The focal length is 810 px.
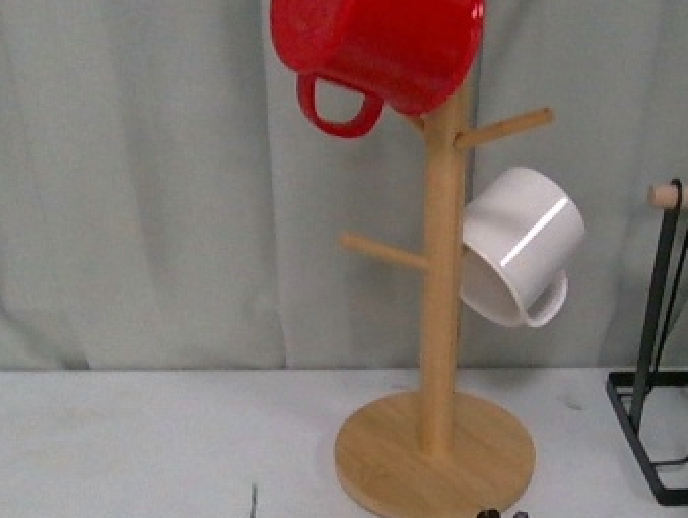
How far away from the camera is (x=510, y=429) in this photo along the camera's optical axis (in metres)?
0.51

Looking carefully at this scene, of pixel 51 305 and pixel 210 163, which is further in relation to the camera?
pixel 51 305

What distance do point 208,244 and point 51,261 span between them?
10.8 centimetres

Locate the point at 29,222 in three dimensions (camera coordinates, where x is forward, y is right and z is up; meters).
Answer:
(0.552, -0.204, 0.022)

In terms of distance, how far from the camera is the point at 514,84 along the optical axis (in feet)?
1.55

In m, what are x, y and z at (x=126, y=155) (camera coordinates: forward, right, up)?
(0.512, -0.130, 0.061)

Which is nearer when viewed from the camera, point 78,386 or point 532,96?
point 532,96

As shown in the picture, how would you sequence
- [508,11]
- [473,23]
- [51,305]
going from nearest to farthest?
[473,23]
[508,11]
[51,305]

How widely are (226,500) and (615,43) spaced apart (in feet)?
1.14

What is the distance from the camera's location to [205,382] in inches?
23.56

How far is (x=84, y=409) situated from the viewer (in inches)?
22.54

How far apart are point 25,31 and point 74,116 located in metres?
0.05

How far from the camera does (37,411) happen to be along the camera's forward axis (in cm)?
57.2

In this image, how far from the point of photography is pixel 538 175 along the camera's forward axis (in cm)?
46.5

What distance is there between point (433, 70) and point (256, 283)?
24.4 centimetres

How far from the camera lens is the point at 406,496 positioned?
457mm

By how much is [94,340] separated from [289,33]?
1.048 feet

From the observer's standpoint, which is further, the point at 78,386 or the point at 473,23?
the point at 78,386

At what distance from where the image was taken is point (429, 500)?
17.84 inches

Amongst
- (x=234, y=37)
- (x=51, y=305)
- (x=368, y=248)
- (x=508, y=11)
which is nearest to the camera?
(x=368, y=248)

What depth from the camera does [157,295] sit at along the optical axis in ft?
1.86

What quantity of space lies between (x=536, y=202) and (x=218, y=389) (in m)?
0.27

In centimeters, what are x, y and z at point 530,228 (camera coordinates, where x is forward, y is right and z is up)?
(44.8, 10.4, 1.7)
